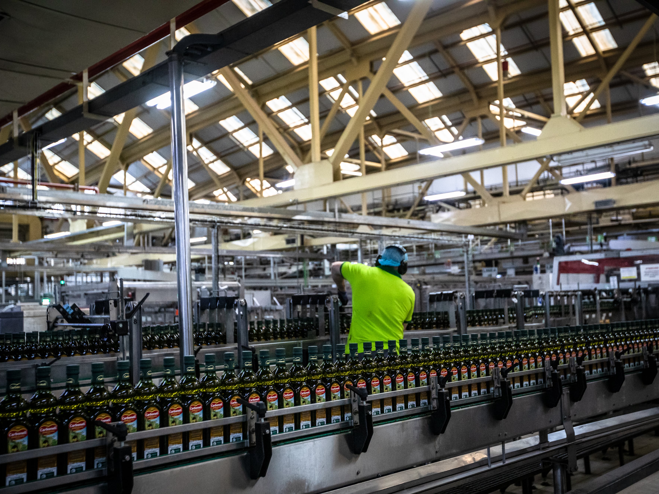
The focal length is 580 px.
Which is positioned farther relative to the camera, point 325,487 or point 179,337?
point 179,337

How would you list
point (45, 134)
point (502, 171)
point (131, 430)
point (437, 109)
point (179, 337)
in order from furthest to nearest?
point (437, 109) > point (502, 171) > point (45, 134) > point (179, 337) > point (131, 430)

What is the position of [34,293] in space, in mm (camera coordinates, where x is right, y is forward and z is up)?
(-6964, 13720, -1098)

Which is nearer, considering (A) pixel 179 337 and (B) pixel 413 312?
(A) pixel 179 337

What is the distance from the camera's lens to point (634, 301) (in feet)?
28.9

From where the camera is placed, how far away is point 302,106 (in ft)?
49.2

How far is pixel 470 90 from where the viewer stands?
13.8 metres

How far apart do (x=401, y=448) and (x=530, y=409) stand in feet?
3.67

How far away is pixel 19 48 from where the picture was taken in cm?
362

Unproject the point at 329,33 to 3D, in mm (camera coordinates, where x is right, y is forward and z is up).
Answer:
(10, 11657, 4301)

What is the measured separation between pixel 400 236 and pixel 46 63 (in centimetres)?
674

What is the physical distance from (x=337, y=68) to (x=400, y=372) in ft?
34.4

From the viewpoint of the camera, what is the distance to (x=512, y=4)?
10.5m

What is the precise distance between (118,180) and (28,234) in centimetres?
340

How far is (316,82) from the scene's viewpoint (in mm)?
8003

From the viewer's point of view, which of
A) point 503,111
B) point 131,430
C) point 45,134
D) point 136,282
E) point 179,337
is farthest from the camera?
point 503,111

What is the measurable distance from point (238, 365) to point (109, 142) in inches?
603

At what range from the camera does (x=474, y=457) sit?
3514 millimetres

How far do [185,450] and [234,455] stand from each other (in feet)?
0.63

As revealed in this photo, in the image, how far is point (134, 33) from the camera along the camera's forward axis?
137 inches

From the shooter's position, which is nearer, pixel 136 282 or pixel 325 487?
pixel 325 487

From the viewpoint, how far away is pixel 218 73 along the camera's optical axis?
10625mm

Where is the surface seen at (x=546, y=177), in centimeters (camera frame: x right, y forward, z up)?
(587, 1552, 188)
